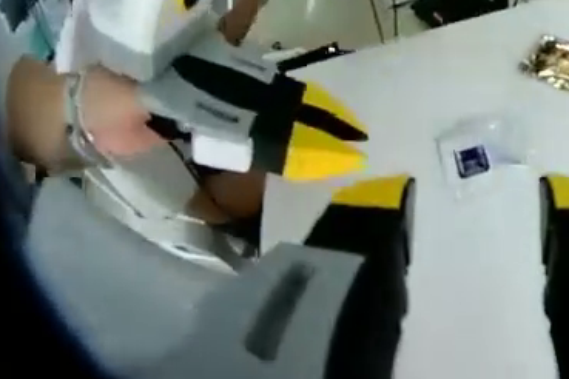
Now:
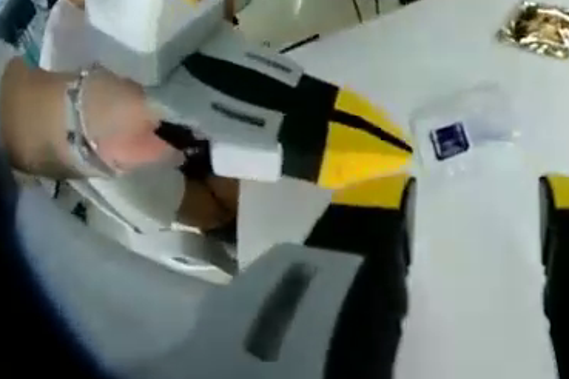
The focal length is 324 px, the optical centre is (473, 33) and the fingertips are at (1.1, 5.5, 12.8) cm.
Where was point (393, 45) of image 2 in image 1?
[419, 68]
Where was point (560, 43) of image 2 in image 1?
out of view
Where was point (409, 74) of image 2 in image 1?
[433, 97]
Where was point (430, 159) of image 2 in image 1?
[454, 176]
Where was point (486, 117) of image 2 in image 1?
[505, 142]
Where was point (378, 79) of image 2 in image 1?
[402, 99]
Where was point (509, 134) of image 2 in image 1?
[525, 157]
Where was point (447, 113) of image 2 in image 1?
[470, 136]
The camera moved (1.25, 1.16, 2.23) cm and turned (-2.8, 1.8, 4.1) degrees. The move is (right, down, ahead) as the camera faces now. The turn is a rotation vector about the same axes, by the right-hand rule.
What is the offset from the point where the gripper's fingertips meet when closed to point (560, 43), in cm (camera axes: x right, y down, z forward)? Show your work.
In image 1: out of view, so can't triangulate
Depth: about 24.4 cm
Right of the camera: about 6.8 cm
Down from the camera: about 0.8 cm
Offset = (right, down, depth) - fingertips = (6.8, 0.8, 24.4) - (1.1, 5.5, 12.8) = (5.7, -4.7, 11.6) cm
Between the fingers? no
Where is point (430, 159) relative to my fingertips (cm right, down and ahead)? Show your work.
In image 1: (454, 176)
Lens distortion: small
Corrected for the turn = (454, 176) rotated by (2.8, -1.8, -4.1) degrees = (454, 159)
Disparity in x = 454 - 430 = 24 px
Pixels from centre = 454 - 473 = -19 px
Depth = (focal length * move right - pixels from centre * move ahead) / disparity = (324 * 1.25 - (-19) * 2.23) / 24 = (405 - (-42.37)) / 24 = 447.37 / 24 = 18.6 cm
Right of the camera: about -2.6 cm
Down from the camera: about 7.7 cm
Offset = (right, down, depth) - fingertips = (-2.6, 7.7, 18.6) - (1.1, 5.5, 12.8) = (-3.7, 2.2, 5.8) cm
Between the fingers? no
